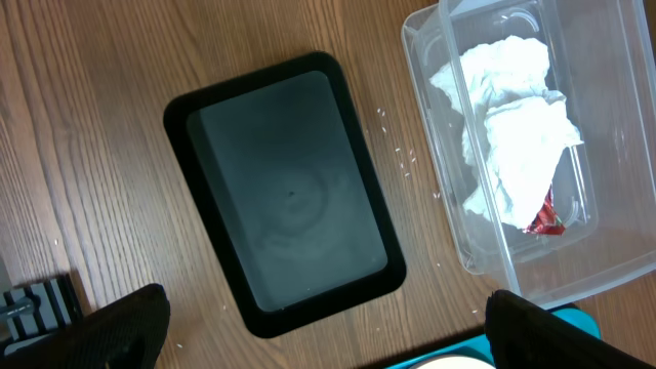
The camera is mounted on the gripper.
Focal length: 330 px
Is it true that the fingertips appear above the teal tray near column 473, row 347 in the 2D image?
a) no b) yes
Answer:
b) yes
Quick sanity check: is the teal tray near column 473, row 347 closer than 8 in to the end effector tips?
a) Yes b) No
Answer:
b) No
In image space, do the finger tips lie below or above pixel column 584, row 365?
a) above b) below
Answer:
a) above
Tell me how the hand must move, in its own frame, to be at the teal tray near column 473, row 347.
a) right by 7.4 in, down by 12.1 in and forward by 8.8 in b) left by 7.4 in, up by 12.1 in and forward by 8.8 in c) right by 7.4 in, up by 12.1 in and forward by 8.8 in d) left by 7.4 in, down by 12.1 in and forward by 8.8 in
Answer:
a) right by 7.4 in, down by 12.1 in and forward by 8.8 in
